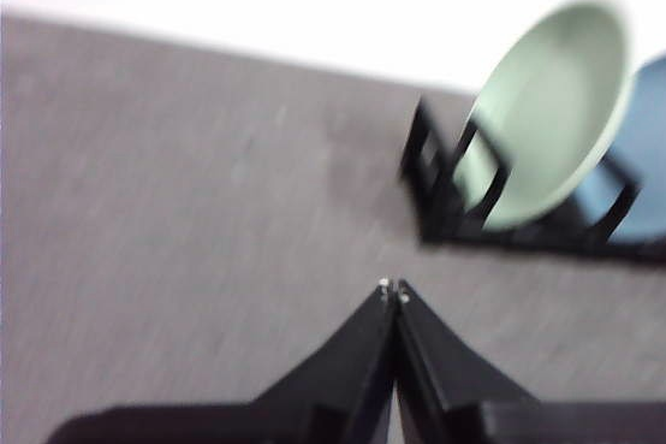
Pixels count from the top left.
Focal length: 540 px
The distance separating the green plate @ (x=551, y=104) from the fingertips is 383 millimeters.
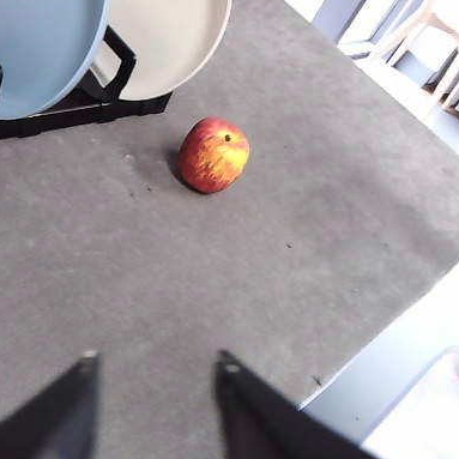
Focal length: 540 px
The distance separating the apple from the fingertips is 435 millimeters.
